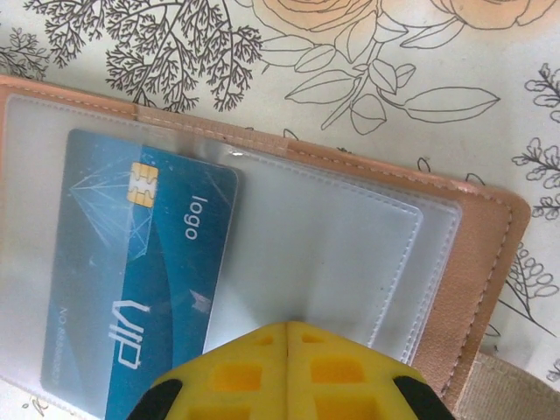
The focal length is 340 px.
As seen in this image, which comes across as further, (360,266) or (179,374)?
(360,266)

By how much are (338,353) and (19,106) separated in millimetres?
120

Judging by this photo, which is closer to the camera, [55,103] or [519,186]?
[519,186]

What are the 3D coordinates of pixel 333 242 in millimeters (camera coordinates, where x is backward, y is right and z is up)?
(-88, 13, -9)

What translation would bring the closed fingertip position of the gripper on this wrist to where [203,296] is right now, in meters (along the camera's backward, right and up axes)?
(-0.003, -0.024, 0.011)

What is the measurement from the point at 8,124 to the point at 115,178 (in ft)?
0.15

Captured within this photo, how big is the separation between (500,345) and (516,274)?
1.9cm

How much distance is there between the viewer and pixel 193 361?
0.230ft

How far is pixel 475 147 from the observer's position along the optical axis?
8.1 cm

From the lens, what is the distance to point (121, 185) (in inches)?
3.89

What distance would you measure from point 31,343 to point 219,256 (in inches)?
3.21

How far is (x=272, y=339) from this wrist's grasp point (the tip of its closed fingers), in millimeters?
15

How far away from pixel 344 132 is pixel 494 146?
0.04m

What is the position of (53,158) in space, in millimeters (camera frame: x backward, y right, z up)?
(-106, -72, 16)

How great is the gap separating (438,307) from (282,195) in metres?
0.05

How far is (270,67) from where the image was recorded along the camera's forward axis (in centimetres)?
9.0

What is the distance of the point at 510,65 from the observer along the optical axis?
7.7 centimetres

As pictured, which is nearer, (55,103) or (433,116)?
(433,116)

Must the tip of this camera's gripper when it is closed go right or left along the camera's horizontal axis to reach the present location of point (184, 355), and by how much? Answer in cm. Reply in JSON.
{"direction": "left", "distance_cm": 3.0}

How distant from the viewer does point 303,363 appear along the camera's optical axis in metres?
0.07

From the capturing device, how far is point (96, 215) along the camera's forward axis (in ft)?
0.34

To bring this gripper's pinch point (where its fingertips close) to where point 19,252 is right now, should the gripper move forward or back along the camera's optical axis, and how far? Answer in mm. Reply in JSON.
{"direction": "forward", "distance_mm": 21}

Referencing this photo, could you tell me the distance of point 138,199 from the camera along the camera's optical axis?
0.320ft

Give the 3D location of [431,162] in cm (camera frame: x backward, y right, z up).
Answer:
(-8.4, 3.7, 1.2)

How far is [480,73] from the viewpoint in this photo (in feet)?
0.26
